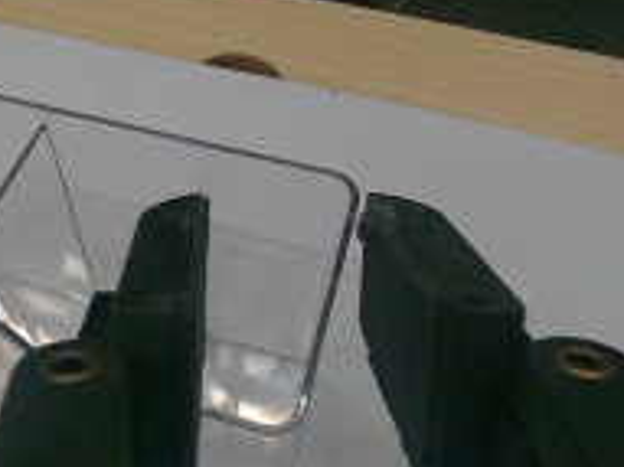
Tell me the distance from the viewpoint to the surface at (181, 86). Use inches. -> 12.9 inches.
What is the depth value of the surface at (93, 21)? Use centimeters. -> 38.4 centimeters.
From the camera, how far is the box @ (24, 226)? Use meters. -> 0.186 meters.
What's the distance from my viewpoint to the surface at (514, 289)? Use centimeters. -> 28.0 centimeters.
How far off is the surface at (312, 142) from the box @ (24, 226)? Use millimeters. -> 155 millimeters.
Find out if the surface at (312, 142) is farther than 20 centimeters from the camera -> Yep.
